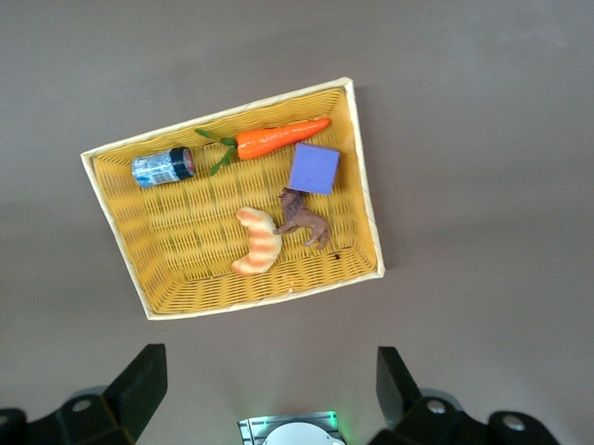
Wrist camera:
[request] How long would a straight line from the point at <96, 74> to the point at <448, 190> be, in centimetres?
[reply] The distance is about 57.0 centimetres.
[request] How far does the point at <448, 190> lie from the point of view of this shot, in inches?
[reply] 22.4 inches from the camera.
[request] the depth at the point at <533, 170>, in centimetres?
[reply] Looks like 55.7 centimetres.
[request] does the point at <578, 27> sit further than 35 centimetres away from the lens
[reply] Yep
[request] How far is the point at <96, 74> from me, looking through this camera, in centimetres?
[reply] Its depth is about 53.4 centimetres.
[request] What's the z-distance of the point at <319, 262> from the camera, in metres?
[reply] 0.587 metres from the camera.
